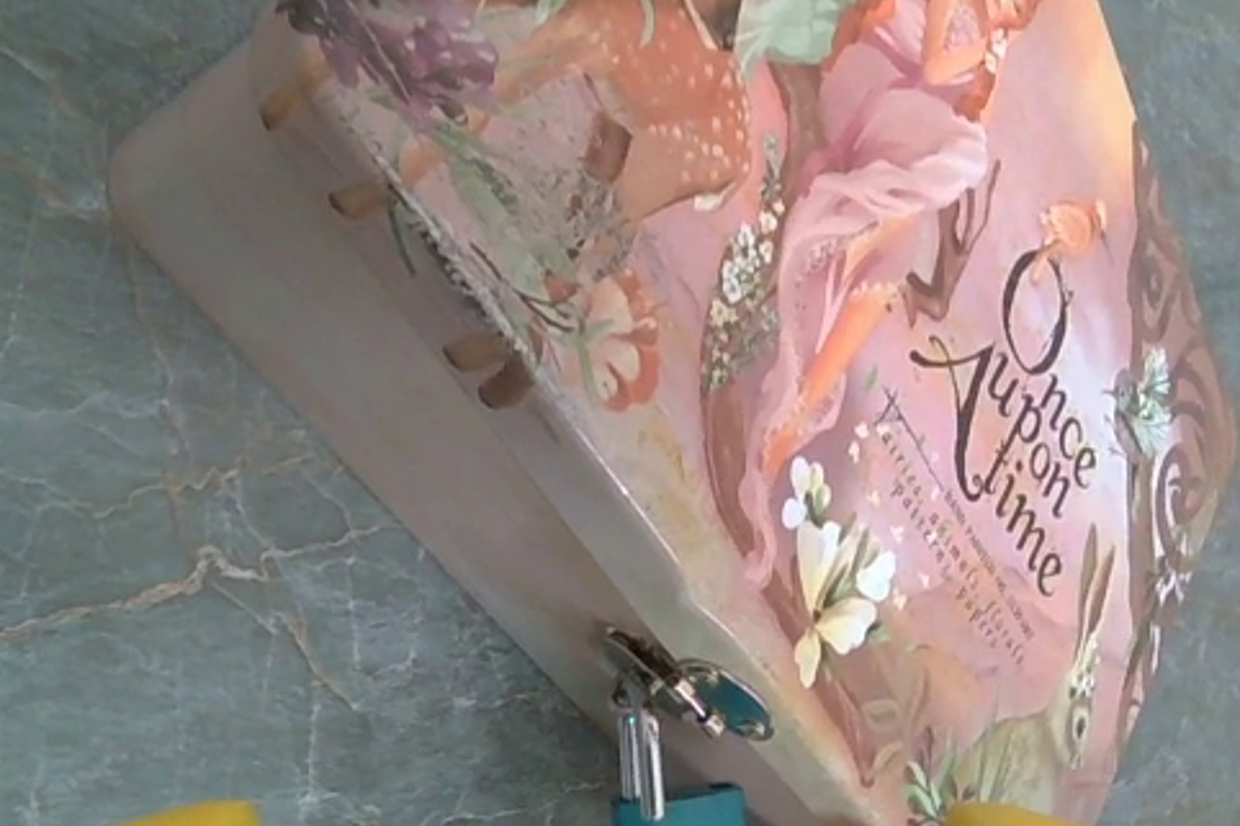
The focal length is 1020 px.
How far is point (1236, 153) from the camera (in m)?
0.52
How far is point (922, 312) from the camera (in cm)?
18.6
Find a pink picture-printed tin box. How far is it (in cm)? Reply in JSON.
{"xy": [739, 168], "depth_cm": 15.3}
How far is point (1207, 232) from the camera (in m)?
0.50
